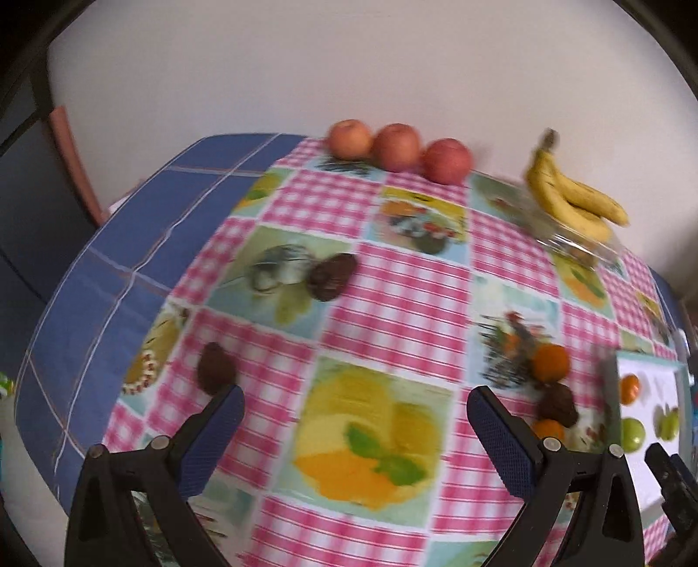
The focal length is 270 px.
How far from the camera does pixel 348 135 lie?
34.4 centimetres

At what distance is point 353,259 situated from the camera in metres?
0.25

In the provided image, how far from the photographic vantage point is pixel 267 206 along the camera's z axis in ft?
1.02

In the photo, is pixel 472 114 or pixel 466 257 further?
pixel 472 114

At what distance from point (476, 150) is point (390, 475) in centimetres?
48.7

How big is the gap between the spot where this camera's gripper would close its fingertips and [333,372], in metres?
0.08

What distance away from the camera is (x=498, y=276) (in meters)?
0.26

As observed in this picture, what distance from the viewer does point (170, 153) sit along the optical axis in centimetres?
51.8

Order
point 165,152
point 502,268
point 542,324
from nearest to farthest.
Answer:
1. point 542,324
2. point 502,268
3. point 165,152

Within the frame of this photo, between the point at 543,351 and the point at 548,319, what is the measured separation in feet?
0.23

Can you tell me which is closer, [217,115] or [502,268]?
[502,268]

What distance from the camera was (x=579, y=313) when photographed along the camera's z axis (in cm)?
24.2

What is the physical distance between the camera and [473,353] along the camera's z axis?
22.1cm

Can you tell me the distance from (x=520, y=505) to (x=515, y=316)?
18.7 centimetres

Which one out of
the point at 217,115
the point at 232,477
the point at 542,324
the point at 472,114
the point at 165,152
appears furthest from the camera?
the point at 165,152

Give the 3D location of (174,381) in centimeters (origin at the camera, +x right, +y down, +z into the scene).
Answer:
(-15.8, 6.6, 19.2)

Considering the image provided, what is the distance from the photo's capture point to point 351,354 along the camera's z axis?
0.22 m

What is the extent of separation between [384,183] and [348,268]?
0.608 feet

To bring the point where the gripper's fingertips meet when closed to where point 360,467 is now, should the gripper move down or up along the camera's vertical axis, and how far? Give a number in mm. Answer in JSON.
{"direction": "down", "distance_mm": 83}

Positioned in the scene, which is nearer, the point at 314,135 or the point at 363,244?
the point at 363,244

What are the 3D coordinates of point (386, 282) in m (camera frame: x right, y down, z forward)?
(0.032, -0.023, 0.256)

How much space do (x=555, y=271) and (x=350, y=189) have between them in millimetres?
294

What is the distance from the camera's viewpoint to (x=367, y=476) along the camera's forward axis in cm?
16.6

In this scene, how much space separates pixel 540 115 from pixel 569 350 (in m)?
0.37

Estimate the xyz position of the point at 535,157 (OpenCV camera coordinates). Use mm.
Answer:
(251, -205, 263)

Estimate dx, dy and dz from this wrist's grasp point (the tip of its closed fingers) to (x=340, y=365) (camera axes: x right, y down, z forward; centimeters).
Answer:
(-1.0, 1.2, 8.1)

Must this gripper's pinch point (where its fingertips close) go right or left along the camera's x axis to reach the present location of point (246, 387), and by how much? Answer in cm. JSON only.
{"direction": "left", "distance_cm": 8.6}
